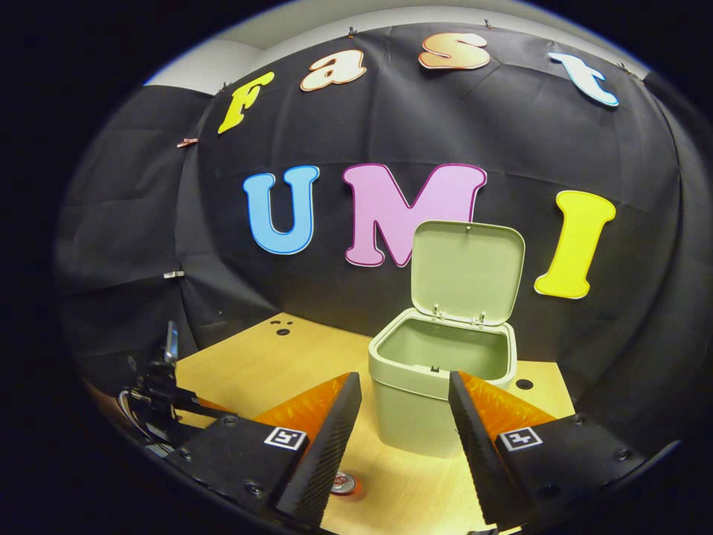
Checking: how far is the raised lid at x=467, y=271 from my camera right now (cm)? The raised lid at x=467, y=271 is at a depth of 37.5 centimetres.
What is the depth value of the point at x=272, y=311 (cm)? The range from the camera to the point at x=272, y=311 is 99.9 centimetres.
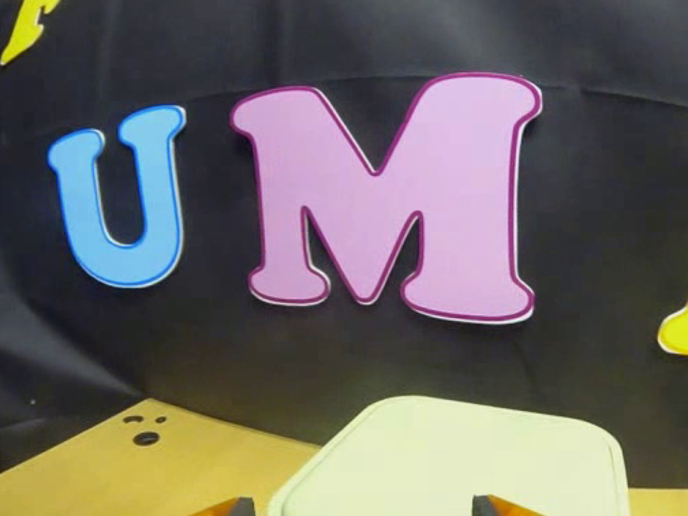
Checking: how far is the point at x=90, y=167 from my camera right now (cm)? The point at x=90, y=167 is at a depth of 60.1 centimetres.
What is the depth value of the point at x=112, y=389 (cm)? The range from the camera to the point at x=112, y=389 is 84.2 centimetres.
